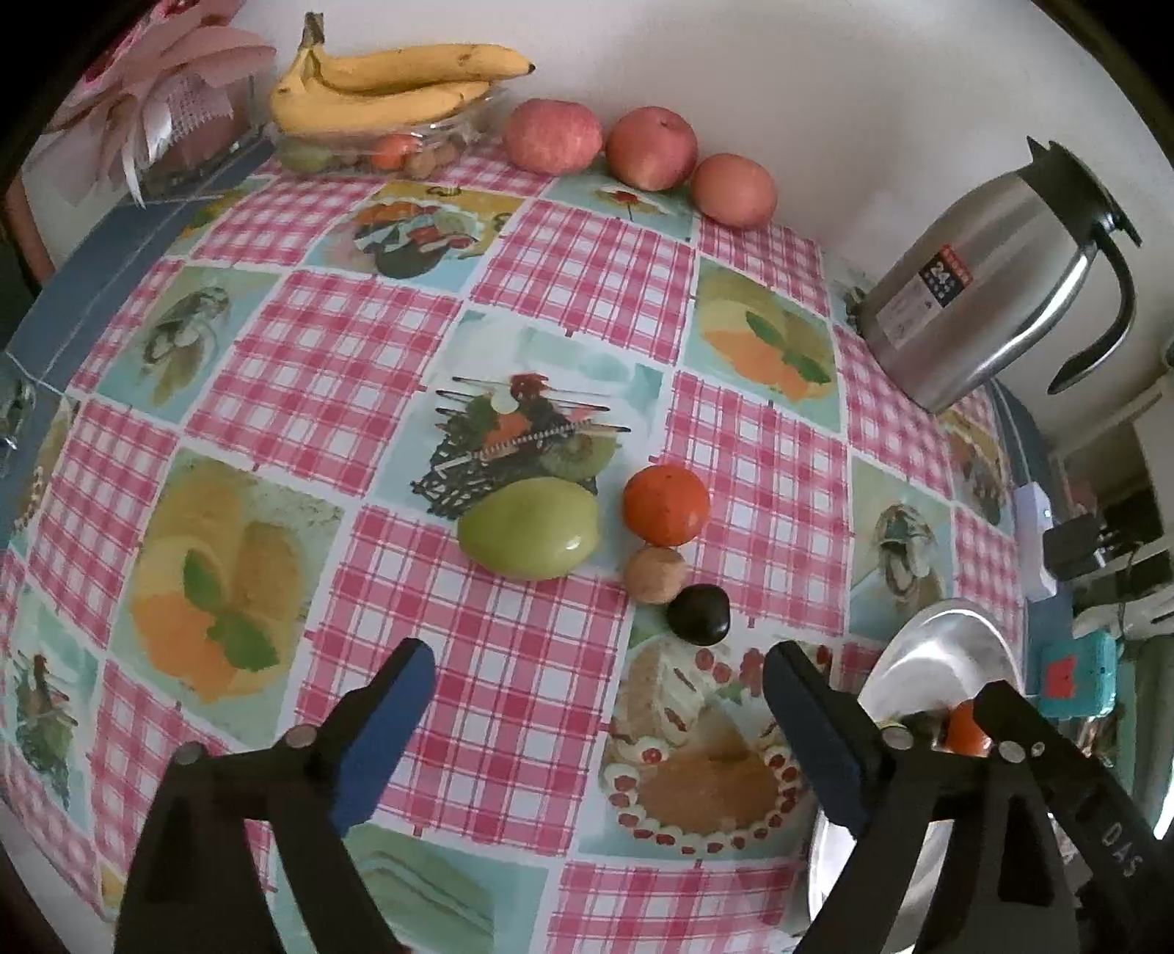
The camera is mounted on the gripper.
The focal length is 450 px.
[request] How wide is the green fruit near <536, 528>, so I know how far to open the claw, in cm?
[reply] About 3.7 cm.
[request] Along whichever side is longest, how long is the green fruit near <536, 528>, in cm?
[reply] About 5.2 cm.
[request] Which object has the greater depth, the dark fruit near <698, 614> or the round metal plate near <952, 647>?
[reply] The round metal plate.
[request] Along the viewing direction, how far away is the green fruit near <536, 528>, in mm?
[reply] About 158 mm.
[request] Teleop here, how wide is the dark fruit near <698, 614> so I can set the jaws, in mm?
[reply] About 27 mm.
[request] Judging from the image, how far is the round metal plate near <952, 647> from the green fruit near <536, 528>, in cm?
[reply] About 27.5 cm.
